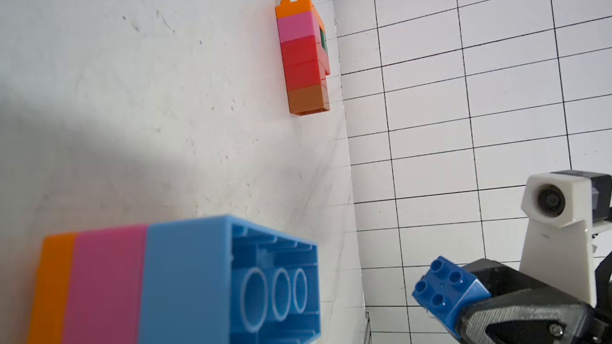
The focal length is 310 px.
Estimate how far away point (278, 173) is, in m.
0.20
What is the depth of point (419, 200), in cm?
66.6
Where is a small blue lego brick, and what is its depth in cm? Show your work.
Location: (449, 288)
Edges: (434, 315), (467, 271)
Span in pixels = √((467 − 434)² + (315 − 271)²) = 55 px
True span ≈ 3.3 cm
Depth = focal length × true span / span in pixels = 310 × 3.3 / 55 = 18.6 cm
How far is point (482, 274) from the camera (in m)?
0.23
